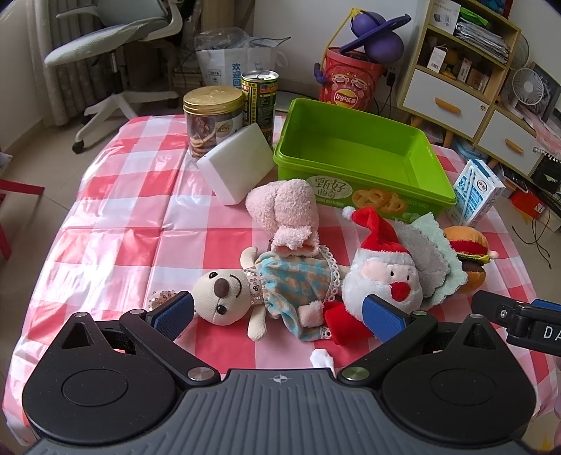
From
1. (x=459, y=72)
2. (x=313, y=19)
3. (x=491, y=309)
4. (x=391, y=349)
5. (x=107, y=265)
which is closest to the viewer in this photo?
(x=391, y=349)

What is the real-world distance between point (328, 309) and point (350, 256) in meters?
0.094

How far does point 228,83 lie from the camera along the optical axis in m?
0.960

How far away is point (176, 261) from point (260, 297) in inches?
4.38

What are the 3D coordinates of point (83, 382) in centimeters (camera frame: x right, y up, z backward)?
(-5.0, -3.7, -4.5)

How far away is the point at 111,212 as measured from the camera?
30.8cm

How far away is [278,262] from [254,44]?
1.153 m

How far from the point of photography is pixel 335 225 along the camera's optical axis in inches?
12.79

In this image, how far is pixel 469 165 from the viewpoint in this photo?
305 millimetres

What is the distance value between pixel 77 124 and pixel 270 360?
1.571 m

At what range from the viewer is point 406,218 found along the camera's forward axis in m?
0.333

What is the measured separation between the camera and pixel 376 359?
0.217 feet

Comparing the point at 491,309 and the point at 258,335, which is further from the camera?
the point at 258,335

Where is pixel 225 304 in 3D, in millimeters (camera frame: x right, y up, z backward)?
(-46, -58, -215)

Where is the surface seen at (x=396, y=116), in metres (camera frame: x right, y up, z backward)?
(0.580, 0.603, -1.118)

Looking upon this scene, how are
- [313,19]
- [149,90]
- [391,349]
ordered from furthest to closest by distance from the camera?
[149,90] > [313,19] > [391,349]

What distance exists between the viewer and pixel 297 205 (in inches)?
10.38

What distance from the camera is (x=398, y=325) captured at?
0.319ft

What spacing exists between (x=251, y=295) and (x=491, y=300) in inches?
7.53

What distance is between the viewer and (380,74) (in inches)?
36.77

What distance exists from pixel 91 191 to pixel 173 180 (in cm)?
14.3

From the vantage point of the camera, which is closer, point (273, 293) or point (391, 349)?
point (391, 349)

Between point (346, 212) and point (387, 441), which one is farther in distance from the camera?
point (346, 212)
